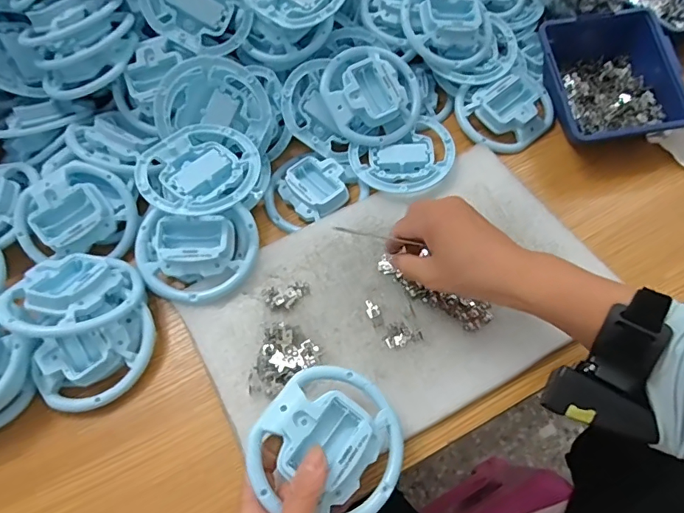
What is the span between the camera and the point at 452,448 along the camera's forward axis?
0.997 m

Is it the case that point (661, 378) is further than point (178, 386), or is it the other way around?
point (178, 386)

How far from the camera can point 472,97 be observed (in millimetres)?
491

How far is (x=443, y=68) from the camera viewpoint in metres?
0.490

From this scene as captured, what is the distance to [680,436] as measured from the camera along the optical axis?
276 millimetres

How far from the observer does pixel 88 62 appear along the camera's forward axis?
0.464 metres

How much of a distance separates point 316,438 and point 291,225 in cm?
21.4

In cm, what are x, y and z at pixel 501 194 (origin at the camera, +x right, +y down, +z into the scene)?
(15.5, -6.1, 44.7)

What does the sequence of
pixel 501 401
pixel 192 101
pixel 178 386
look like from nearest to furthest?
pixel 501 401 < pixel 178 386 < pixel 192 101

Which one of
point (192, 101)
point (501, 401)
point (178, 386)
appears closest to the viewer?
point (501, 401)

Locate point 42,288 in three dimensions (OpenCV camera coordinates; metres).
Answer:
(-0.236, 0.025, 0.390)

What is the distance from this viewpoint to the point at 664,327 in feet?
0.882

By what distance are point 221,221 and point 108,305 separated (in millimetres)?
116

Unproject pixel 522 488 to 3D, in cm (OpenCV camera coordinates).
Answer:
(24.3, 31.2, 61.9)

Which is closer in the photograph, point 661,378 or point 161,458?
point 661,378

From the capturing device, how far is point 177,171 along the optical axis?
433 mm

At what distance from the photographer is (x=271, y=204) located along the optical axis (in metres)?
0.477

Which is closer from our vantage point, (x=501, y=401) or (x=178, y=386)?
(x=501, y=401)

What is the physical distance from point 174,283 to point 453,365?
0.259 metres

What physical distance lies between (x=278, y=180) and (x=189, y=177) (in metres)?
0.089

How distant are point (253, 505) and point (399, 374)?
140 millimetres

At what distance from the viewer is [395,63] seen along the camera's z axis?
487 millimetres

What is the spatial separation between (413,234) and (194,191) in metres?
0.201
